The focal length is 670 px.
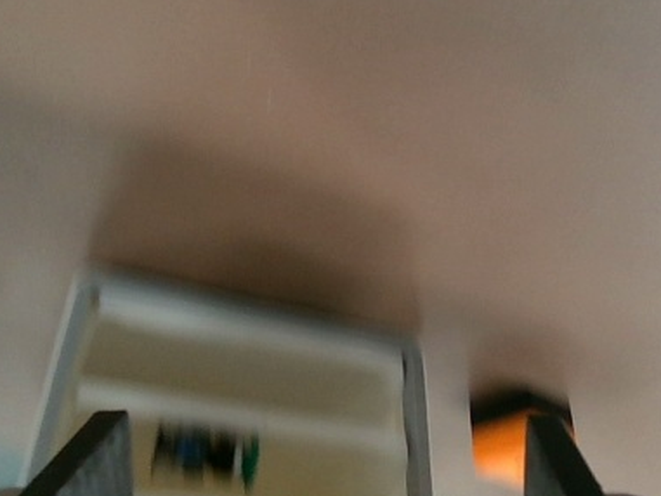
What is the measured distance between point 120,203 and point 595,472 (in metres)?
0.715

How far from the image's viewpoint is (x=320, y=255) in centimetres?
48.2

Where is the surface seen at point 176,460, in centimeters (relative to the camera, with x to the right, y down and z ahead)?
(-11.3, 15.6, 51.6)

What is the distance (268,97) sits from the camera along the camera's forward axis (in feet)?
1.171

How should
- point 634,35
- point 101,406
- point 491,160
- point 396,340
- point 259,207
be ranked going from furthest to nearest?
point 396,340 → point 101,406 → point 259,207 → point 491,160 → point 634,35

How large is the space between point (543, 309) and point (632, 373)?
16.0 centimetres

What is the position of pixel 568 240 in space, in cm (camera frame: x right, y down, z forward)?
(16.2, -0.5, 45.0)

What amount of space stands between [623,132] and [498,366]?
1.017 ft

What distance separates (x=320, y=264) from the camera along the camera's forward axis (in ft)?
1.610

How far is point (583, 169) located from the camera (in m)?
0.390

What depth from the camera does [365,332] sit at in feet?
1.865

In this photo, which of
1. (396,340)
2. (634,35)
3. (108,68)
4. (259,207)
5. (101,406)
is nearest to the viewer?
(634,35)

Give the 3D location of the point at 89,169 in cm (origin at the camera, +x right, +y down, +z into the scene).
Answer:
(-14.6, -4.9, 41.5)

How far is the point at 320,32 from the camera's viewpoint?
318 mm

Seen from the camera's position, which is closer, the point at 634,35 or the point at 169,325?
the point at 634,35

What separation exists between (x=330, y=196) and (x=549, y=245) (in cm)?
15.7

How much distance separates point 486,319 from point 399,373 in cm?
8.7

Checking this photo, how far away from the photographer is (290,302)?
540 mm

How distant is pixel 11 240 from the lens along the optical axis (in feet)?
1.590

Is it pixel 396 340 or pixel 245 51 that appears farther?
pixel 396 340

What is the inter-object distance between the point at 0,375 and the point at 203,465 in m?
0.284

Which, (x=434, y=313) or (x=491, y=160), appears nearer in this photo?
(x=491, y=160)

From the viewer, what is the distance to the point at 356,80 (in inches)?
13.47
